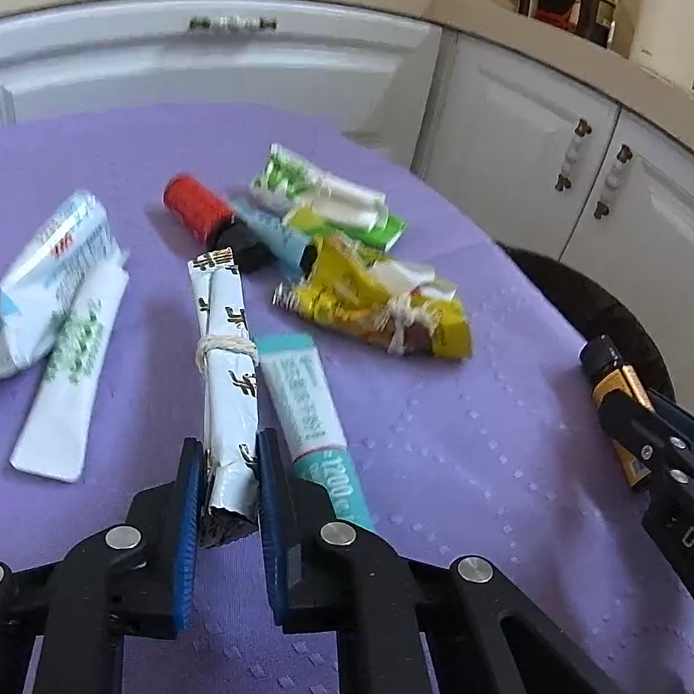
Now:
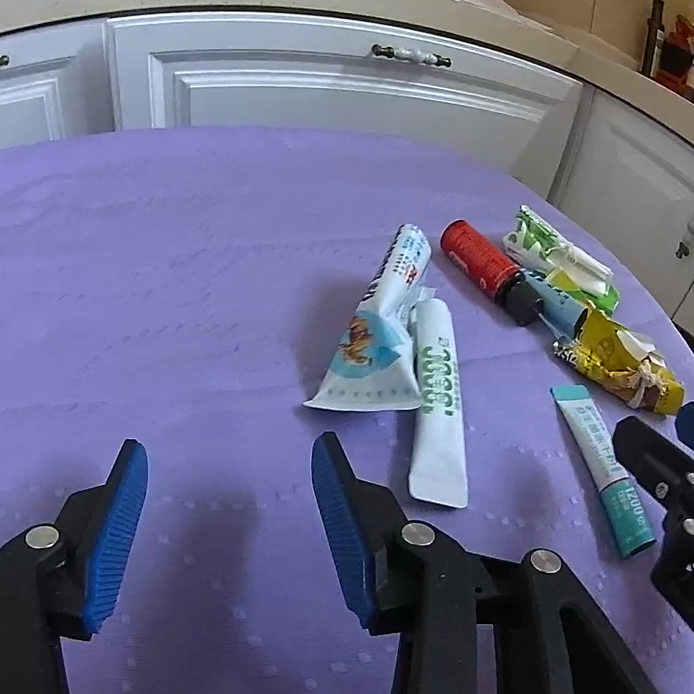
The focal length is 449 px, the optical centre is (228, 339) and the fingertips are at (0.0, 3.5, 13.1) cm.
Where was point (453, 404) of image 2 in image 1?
[82, 370]
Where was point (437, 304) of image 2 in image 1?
[107, 266]
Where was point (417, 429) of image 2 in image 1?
[35, 399]
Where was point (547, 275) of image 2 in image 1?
[286, 214]
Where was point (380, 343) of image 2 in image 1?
out of view
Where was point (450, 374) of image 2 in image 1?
[89, 337]
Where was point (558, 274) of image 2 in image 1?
[298, 211]
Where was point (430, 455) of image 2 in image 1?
[43, 425]
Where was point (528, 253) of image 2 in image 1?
[273, 194]
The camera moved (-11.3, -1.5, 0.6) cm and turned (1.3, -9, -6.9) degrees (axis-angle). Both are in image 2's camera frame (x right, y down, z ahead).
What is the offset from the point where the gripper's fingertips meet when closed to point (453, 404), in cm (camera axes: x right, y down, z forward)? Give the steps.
Match in image 1: (82, 370)
Lens distortion: too large to triangulate
Depth ≈ 15.3 cm
Right of the camera ≈ 8.5 cm
Down from the camera ≈ 2.5 cm
Offset = (right, down, depth) − fingertips = (8.5, 2.5, 15.3) − (0.0, 3.5, 13.1) = (8.5, -1.0, 2.2) cm
Between the fingers? no
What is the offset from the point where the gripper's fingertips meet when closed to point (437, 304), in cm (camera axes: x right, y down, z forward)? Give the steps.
Match in image 1: (107, 266)
Lens distortion: too large to triangulate
Depth ≈ 18.6 cm
Right of the camera ≈ 9.4 cm
Down from the camera ≈ -1.6 cm
Offset = (right, down, depth) − fingertips = (9.4, -1.6, 18.6) − (0.0, 3.5, 13.1) = (9.4, -5.1, 5.5) cm
Between the fingers? no
